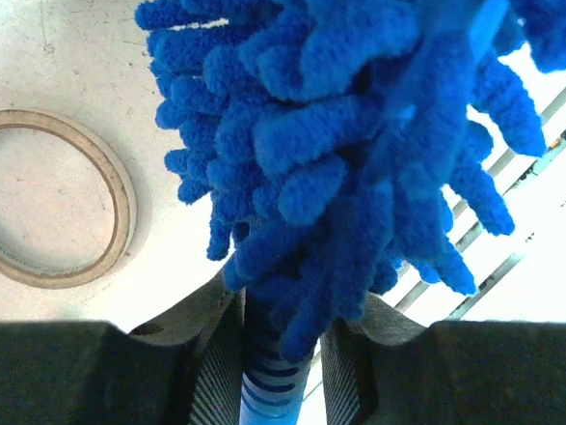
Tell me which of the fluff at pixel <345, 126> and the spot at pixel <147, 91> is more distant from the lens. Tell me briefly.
That would be the spot at pixel <147, 91>.
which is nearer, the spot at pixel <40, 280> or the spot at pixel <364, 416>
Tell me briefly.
Pretty sure it's the spot at pixel <364, 416>.
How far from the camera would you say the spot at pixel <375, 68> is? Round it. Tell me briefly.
The camera is 3 inches from the spot at pixel <375, 68>.
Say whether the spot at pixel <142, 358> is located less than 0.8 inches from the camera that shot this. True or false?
false
